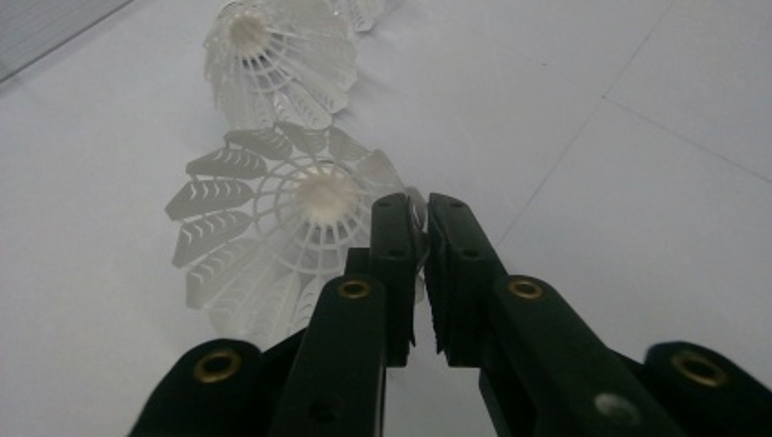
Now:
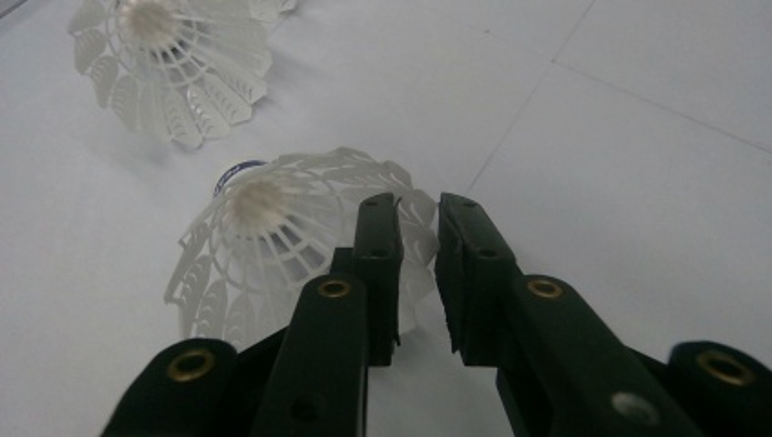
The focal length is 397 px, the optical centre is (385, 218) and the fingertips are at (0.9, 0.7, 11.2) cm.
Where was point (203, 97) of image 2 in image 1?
[287, 104]
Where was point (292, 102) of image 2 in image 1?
[367, 116]
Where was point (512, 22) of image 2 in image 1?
[567, 58]
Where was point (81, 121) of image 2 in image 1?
[189, 117]
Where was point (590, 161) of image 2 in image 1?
[632, 192]
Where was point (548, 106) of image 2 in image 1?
[597, 138]
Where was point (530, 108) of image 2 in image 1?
[581, 139]
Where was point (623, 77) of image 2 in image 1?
[667, 117]
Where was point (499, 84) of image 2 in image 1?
[554, 115]
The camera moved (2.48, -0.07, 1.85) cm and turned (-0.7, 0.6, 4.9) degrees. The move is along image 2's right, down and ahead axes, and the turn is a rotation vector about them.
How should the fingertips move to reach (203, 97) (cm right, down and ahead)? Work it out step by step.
Same point in image 1: (287, 104)
Lens distortion: small
Without the rotation = (287, 104) rotated by (0.7, -0.6, -4.9) degrees = (273, 107)
Disparity in x = 273 - 203 = 70 px
Pixels from centre = 273 - 385 = -112 px
Depth = (focal length · move right - pixels from centre · move ahead) / disparity = (397 · 2.48 - (-112) · 1.85) / 70 = (984.56 - (-207.2)) / 70 = 1191.76 / 70 = 17.0 cm
Right of the camera = (x - centre x) · depth / focal length = (203 - 385) · 17.0 / 397 = -7.8 cm
Down from the camera = (y - centre y) · depth / focal length = (97 - 218) · 17.0 / 397 = -5.2 cm
Offset = (right, down, depth) - fingertips = (-7.8, -5.2, 17.0) - (0.9, 0.7, 11.2) = (-8.7, -5.9, 5.8) cm
Between the fingers? no
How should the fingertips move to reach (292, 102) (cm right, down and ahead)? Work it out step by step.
Same point in image 1: (367, 116)
Lens distortion: small
Without the rotation = (367, 116) rotated by (0.7, -0.6, -4.9) degrees = (354, 113)
Disparity in x = 354 - 292 = 62 px
Pixels from centre = 354 - 385 = -31 px
Depth = (focal length · move right - pixels from centre · move ahead) / disparity = (397 · 2.48 - (-31) · 1.85) / 62 = (984.56 - (-57.35)) / 62 = 1041.91 / 62 = 16.8 cm
Right of the camera = (x - centre x) · depth / focal length = (292 - 385) · 16.8 / 397 = -3.9 cm
Down from the camera = (y - centre y) · depth / focal length = (102 - 218) · 16.8 / 397 = -4.9 cm
Offset = (right, down, depth) - fingertips = (-3.9, -4.9, 16.8) - (0.9, 0.7, 11.2) = (-4.8, -5.6, 5.6) cm
Between the fingers? no
